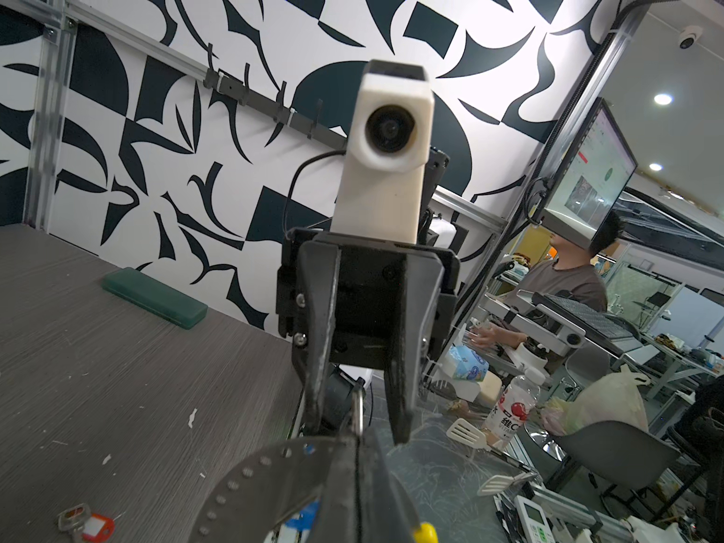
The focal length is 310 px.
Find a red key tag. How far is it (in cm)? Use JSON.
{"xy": [98, 528], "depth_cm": 33.3}
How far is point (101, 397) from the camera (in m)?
0.450
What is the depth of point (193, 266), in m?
0.790
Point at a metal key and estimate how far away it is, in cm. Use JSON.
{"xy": [70, 520], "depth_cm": 32.8}
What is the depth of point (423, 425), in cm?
71.1
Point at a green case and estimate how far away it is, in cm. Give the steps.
Location: (126, 282)
Opposite edges: (108, 273), (201, 319)
Span in pixels = √((201 − 108)² + (319 − 273)²) = 104 px
Physical span ≈ 20.5 cm
Depth = focal length × physical span ÷ span in pixels = 310 × 20.5 ÷ 104 = 61.1 cm
